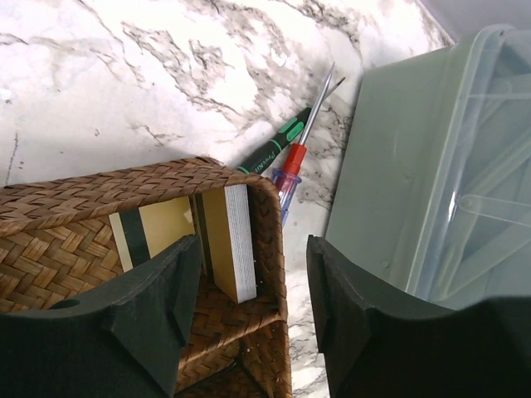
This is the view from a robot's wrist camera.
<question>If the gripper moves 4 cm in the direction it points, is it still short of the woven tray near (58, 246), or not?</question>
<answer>Nope</answer>
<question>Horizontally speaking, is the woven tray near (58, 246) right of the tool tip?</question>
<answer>Nope</answer>
